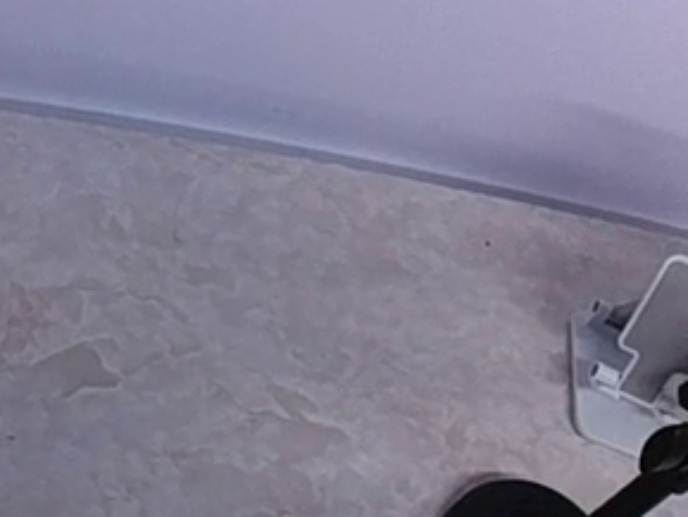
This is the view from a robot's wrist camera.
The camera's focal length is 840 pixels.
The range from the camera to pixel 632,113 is 65.5cm.
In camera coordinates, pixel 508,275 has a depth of 58.4cm.
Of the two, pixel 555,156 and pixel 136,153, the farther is pixel 555,156.
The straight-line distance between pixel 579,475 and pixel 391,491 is 13.2cm.
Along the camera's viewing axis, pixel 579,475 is 48.1cm out.
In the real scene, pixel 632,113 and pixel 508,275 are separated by 19.1cm, point to point.
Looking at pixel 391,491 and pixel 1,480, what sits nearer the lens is pixel 1,480.
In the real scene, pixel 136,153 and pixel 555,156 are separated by 34.3cm, point to point.
